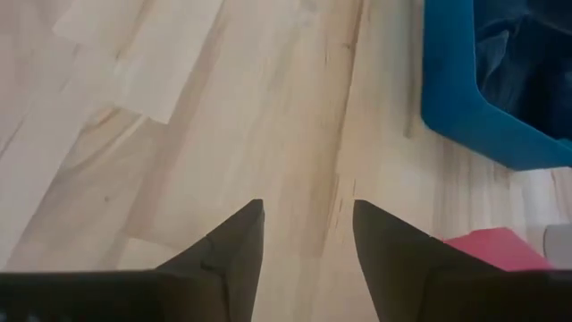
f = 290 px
Give me the in-plane correction for aiming the gripper at the blue bin at (523,63). I need it in mm. Answer in a sentence. Answer: The in-plane displacement between the gripper axis and the blue bin at (523,63) amounts to 252 mm right and 47 mm up.
How far ahead of the fingertips, along the gripper's axis, is the blue bin at (523,63)? I need it in mm. Answer in a sentence. Answer: Looking down the gripper's axis, the fingertips are behind the blue bin at (523,63) by 239 mm.
